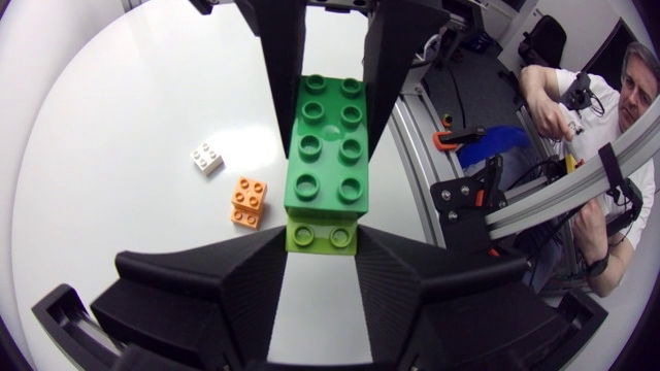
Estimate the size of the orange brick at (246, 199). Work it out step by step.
Real size ≈ 3.3 cm
Edges: (244, 210), (252, 180)
Size in pixels = √((252 − 244)² + (210 − 180)²) = 31 px
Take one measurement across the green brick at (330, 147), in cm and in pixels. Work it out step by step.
Real size ≈ 3.1 cm
Edges: (290, 144), (367, 150)
Size in pixels = √((367 − 290)² + (150 − 144)²) = 77 px
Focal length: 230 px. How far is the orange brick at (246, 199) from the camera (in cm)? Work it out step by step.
Distance from the camera = focal length × real size / size in pixels = 230 × 3.3 / 31 = 24.5 cm
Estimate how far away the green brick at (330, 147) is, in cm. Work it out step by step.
Distance from the camera = focal length × real size / size in pixels = 230 × 3.1 / 77 = 9.3 cm
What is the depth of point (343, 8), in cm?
10.9
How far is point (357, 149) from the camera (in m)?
0.094
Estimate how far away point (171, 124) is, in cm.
30.3
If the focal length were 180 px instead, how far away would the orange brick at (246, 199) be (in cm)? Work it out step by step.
Distance from the camera = focal length × real size / size in pixels = 180 × 3.3 / 31 = 19.2 cm
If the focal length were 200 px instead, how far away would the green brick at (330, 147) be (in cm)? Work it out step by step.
Distance from the camera = focal length × real size / size in pixels = 200 × 3.1 / 77 = 8.1 cm
